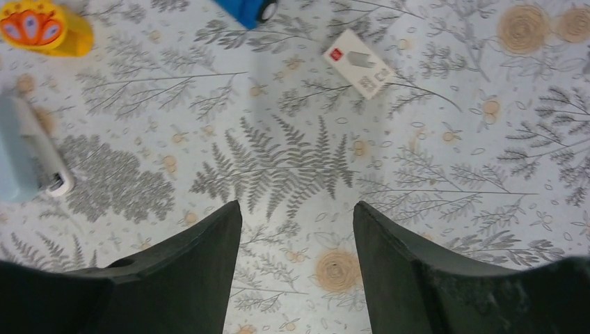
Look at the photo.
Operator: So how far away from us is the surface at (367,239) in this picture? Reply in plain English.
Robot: Its depth is about 11.8 cm.
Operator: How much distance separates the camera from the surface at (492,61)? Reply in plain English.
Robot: Maybe 25.2 cm.
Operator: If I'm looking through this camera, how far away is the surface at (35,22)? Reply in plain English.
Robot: It's about 25.4 cm away.
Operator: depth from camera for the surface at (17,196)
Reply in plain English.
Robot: Its depth is about 25.6 cm.
